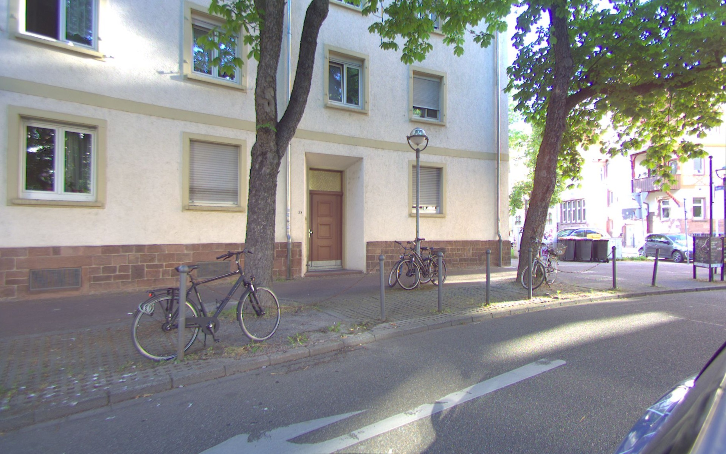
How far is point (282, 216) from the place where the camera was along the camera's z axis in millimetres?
10178

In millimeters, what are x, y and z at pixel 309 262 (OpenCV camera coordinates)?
(-1476, 1163, 11322)

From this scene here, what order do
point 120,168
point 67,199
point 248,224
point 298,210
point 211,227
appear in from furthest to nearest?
point 298,210 → point 211,227 → point 120,168 → point 67,199 → point 248,224

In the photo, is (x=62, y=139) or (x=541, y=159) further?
(x=541, y=159)

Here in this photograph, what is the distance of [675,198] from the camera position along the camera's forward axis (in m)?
33.8

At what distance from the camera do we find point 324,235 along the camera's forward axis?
11.6m

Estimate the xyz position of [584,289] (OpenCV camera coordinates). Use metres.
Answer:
(5.31, 1.50, 8.83)

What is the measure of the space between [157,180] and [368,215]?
575cm

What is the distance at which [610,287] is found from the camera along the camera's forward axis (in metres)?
9.07

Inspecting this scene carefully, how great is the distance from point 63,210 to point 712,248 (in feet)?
54.2

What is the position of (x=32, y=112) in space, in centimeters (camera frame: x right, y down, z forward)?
(-623, -202, 718)

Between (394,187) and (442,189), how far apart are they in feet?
6.23

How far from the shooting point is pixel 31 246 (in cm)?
712

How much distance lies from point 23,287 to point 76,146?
2.94 m

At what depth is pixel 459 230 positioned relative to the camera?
12992 mm

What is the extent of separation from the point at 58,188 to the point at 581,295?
11113 millimetres

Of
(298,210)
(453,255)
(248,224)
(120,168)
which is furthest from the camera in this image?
(453,255)

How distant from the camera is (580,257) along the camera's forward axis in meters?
17.5

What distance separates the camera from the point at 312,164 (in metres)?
11.2

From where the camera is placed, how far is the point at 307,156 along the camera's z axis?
1086 centimetres

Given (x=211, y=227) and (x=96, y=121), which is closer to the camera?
(x=96, y=121)

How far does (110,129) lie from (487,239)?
11.5 metres
